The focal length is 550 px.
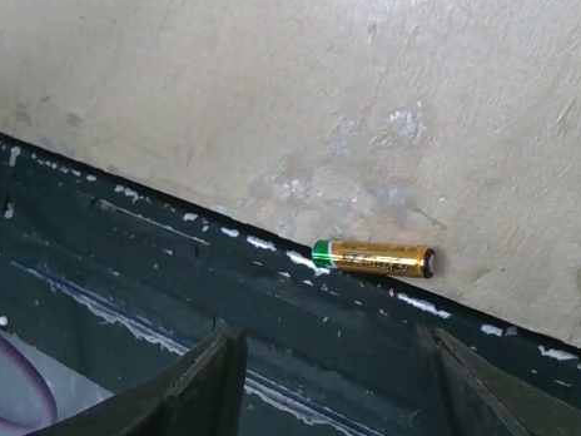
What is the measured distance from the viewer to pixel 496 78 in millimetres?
155

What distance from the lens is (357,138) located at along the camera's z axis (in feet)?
0.600

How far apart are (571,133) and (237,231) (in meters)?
0.126

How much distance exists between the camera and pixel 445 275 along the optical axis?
178 mm

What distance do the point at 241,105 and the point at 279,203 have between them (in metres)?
0.039

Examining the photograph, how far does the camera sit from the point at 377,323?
0.193m

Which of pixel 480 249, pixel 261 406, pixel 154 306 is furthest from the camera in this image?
pixel 154 306

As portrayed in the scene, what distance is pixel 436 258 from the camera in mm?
179

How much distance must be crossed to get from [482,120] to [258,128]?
0.267 ft

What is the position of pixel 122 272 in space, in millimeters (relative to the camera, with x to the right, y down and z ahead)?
(-77, 26, 259)

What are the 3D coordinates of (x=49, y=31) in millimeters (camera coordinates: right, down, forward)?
(-104, -80, 248)

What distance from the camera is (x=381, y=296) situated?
0.191 m

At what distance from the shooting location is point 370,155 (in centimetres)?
18.2

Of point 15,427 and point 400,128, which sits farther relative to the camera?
point 15,427

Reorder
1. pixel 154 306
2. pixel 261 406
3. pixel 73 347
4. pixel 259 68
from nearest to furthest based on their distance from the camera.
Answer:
pixel 259 68 → pixel 261 406 → pixel 154 306 → pixel 73 347

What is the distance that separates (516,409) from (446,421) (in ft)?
0.115

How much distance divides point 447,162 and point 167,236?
126 millimetres

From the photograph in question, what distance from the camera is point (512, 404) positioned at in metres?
0.086

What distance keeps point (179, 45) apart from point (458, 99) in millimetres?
109

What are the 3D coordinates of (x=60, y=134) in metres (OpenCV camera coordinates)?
(-0.105, -0.038, 0.261)

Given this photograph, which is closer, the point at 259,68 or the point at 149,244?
the point at 259,68

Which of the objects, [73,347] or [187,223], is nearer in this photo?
[187,223]

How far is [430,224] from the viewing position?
0.177m
